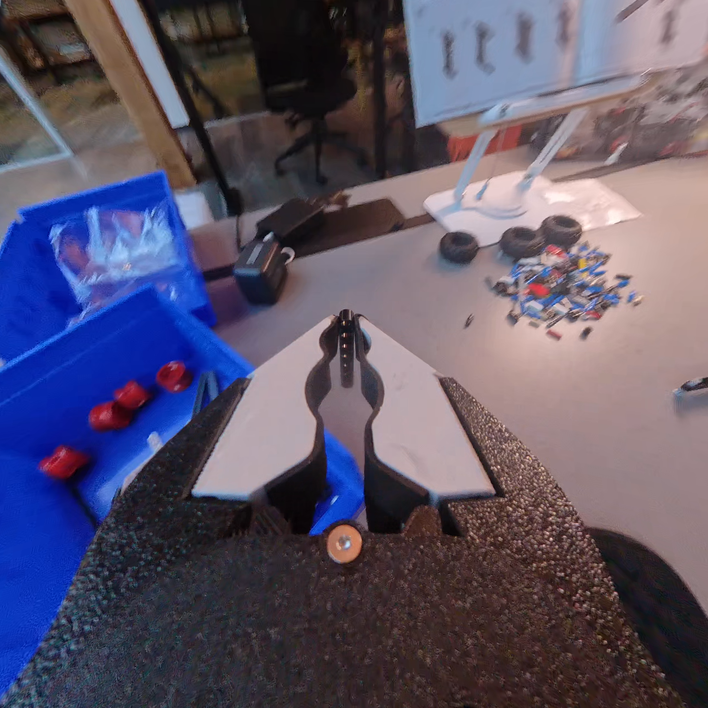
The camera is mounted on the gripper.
Distance from the slim black holed beam near (x=346, y=353) to the surface at (x=405, y=161)?
Options: 3.947 metres | 1.371 metres | 6.697 metres | 2.326 metres
Answer:
2.326 metres
The surface at (x=199, y=158) — depth?
Options: 2.529 metres | 4.905 metres
Answer:
2.529 metres
How far is it from the surface at (x=376, y=346) over to the surface at (x=448, y=469)?
Options: 0.054 metres | 0.106 metres
Answer:
0.054 metres
So how far away from us is the slim black holed beam near (x=346, y=353) in this picture?
Options: 0.252 metres | 0.146 metres
Answer:
0.146 metres
